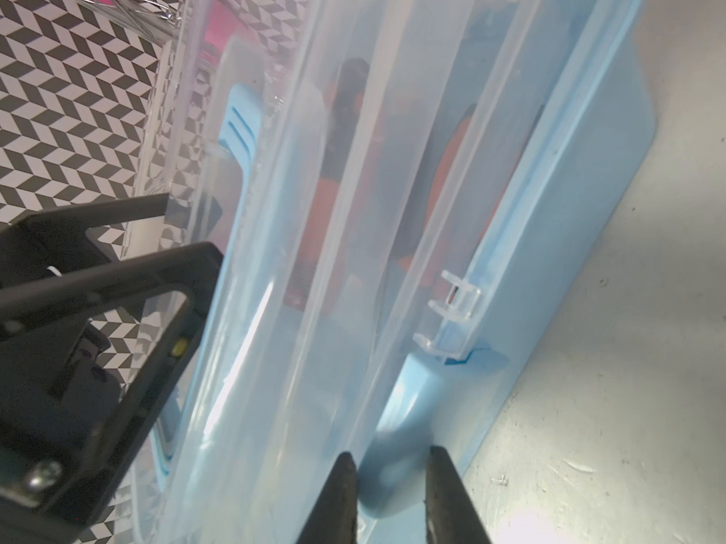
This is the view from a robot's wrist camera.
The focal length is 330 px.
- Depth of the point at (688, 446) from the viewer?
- 10.9cm
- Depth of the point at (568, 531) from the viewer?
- 12.7cm
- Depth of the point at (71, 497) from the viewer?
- 9.8cm
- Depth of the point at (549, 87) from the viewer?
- 8.1cm
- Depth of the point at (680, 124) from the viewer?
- 12.2cm
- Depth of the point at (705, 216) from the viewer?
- 11.4cm
